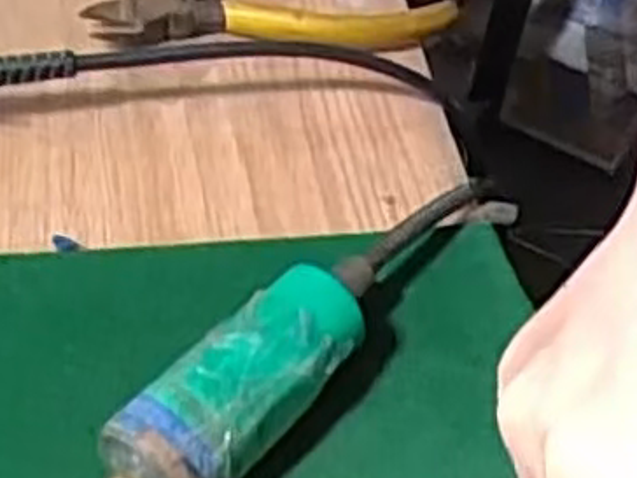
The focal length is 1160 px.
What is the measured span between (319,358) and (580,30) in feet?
4.092

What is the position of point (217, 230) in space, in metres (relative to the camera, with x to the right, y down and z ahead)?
(-0.029, -0.003, 0.332)

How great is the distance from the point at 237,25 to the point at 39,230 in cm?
10.1

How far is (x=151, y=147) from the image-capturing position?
0.349 metres

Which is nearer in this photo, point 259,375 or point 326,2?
point 259,375

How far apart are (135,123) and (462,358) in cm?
12.5

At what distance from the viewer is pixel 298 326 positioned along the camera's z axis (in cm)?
27.3

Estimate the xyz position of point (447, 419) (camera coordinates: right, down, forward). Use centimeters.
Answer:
(3.2, 4.4, 29.2)

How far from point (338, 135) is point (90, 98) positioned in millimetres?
78

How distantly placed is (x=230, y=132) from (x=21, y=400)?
0.109m

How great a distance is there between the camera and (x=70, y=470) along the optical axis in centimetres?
27.6

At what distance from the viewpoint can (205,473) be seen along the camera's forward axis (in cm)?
25.4

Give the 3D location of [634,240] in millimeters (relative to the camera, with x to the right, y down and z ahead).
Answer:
(61, 0, 223)

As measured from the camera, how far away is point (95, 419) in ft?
0.938

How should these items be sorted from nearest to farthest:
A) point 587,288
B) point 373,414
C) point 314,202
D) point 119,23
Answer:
point 587,288
point 373,414
point 314,202
point 119,23

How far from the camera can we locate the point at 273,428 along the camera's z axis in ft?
0.873

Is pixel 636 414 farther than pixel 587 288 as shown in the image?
No

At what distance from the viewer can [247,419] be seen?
0.261 meters

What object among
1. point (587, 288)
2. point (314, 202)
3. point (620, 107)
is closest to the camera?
point (587, 288)

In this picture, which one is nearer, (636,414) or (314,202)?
(636,414)

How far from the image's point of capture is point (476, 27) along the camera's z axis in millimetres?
1465

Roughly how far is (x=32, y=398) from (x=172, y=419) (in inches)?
2.01

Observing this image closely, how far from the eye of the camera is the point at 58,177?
0.337 metres
